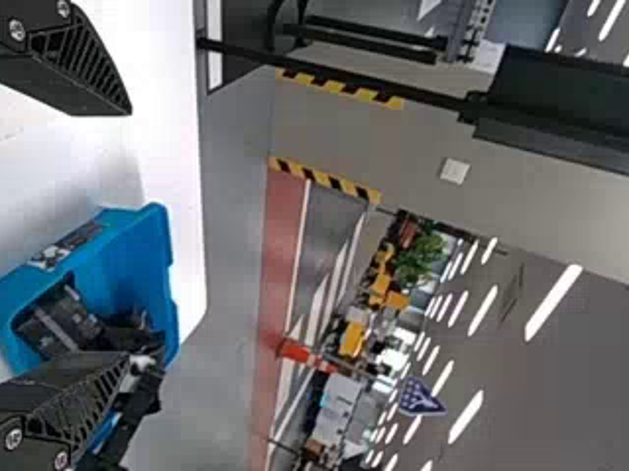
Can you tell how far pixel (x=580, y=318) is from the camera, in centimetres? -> Approximately 409.1 centimetres.
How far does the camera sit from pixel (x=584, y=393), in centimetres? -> Approximately 353.8 centimetres.
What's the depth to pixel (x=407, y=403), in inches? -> Approximately 181.3 inches.
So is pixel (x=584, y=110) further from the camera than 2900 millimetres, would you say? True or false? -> False.
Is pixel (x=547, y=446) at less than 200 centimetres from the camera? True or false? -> False.
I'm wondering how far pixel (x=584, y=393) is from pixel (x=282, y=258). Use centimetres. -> Approximately 270.9 centimetres.
